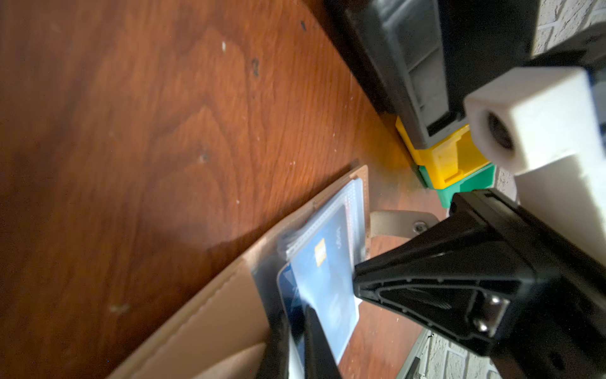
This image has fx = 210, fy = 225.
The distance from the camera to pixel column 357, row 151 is 0.143 m.
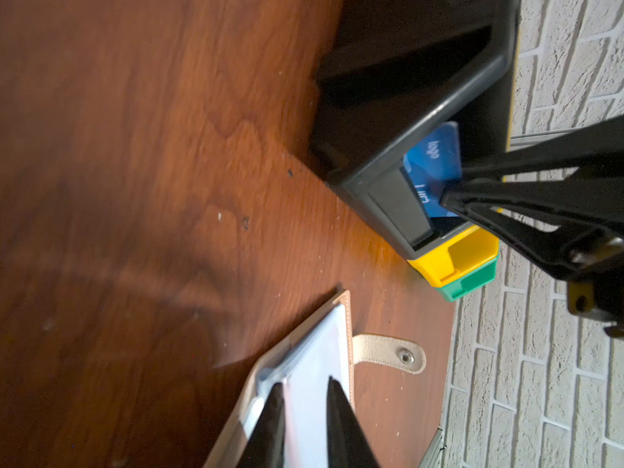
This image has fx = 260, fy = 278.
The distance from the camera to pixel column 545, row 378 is 0.617 m.
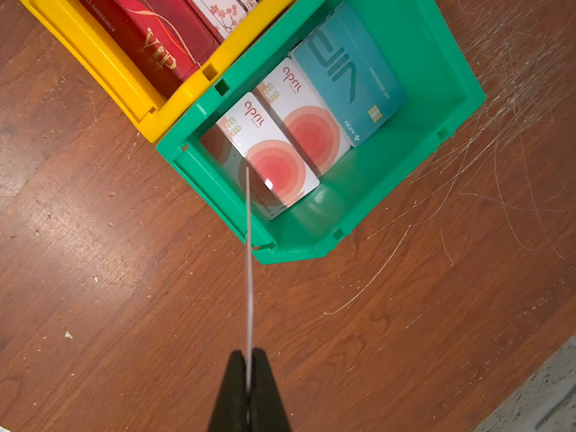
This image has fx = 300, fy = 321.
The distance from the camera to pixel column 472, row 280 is 0.354 m.
